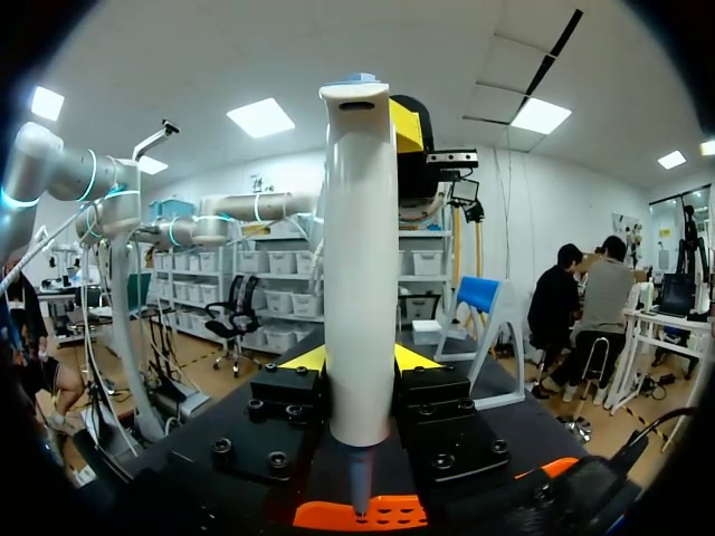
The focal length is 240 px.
| the point at [415, 332] distance from lens | 2.8 ft |
| the point at [415, 332]–the point at [450, 290] distance | 4.5 ft |
| range to the point at [239, 176] | 10.1 ft |
| the point at [494, 159] distance from lens | 8.3 ft |
| the point at [450, 290] depth from viewpoint | 6.7 ft |
| estimated depth of the point at [220, 383] | 5.3 ft |
| the point at [539, 270] observed depth | 7.9 ft |
